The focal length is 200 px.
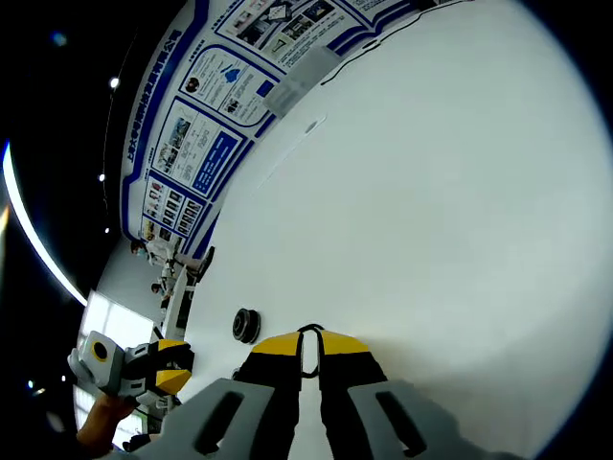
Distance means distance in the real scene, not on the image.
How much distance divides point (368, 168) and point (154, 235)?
419.3 cm

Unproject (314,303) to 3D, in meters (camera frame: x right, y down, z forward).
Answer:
(0.004, 0.057, 0.168)

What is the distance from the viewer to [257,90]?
1.62 meters

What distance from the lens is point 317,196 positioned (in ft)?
0.81

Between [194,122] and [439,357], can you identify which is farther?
[194,122]

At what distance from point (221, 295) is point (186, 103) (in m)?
2.32

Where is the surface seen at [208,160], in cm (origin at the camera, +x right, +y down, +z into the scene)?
(-127.8, -95.7, 218.3)

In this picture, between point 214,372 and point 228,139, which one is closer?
point 214,372

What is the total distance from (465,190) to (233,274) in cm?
38.7

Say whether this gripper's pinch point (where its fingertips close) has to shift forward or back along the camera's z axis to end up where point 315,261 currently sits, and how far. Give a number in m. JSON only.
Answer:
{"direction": "forward", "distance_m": 0.068}

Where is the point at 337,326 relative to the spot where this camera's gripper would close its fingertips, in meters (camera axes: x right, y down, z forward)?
(0.016, 0.004, 0.012)

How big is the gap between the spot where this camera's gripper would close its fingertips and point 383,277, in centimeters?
5.7

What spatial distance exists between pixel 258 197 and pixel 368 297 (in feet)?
1.34

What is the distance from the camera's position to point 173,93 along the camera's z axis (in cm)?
142.4

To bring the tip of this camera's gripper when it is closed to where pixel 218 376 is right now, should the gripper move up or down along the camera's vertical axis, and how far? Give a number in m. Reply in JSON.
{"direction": "down", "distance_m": 0.158}

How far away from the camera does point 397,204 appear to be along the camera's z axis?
14.5cm

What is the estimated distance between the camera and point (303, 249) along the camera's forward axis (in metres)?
0.22

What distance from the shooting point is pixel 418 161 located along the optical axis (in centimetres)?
14.4

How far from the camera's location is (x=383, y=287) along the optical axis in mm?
125

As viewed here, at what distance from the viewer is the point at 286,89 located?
32.11 inches

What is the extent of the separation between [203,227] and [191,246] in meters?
0.66

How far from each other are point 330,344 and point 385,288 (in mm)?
53

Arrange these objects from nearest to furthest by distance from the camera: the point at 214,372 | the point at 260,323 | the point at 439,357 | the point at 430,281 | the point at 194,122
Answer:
the point at 439,357 → the point at 430,281 → the point at 260,323 → the point at 214,372 → the point at 194,122

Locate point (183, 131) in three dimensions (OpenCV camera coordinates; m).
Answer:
(-1.503, -1.245, 1.817)

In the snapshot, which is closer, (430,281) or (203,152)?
(430,281)

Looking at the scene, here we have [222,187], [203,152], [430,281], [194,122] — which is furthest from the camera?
[222,187]

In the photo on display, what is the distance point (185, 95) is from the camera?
148.4 cm
